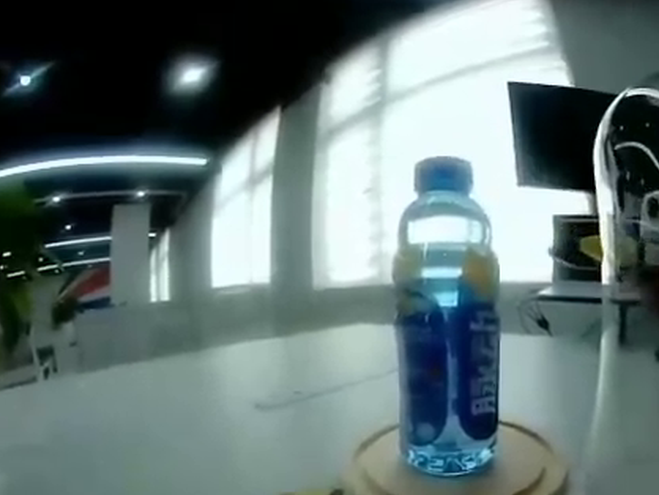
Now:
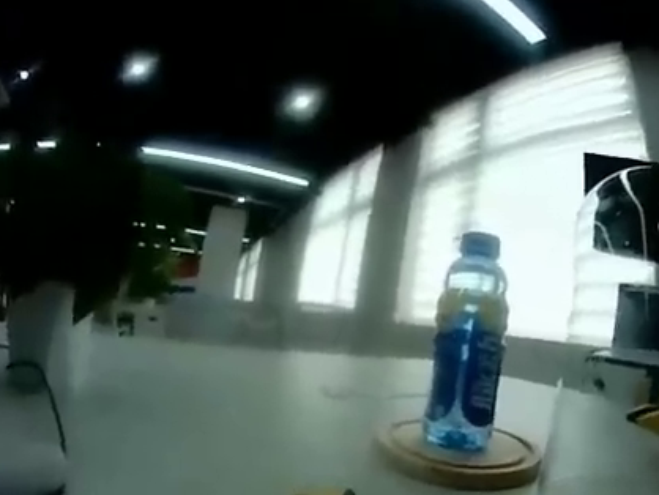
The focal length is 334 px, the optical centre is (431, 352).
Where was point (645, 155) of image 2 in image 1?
[568, 82]
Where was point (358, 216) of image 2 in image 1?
[261, 186]
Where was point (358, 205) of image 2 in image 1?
[259, 174]
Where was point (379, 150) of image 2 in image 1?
[276, 113]
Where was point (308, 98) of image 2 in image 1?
[197, 71]
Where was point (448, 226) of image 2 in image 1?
[357, 180]
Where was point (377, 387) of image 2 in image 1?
[319, 375]
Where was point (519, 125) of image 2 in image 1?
[425, 66]
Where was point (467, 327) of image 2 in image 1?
[448, 300]
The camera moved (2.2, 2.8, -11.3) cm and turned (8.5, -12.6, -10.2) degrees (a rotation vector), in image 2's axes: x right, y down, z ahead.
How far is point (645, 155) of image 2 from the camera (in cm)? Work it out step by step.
Same point in image 1: (568, 82)
Lens distortion: too large to triangulate
Depth by eye ≈ 115.9 cm
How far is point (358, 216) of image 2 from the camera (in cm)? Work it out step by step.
Same point in image 1: (261, 186)
Lens distortion: too large to triangulate
Depth by eye ≈ 329.4 cm
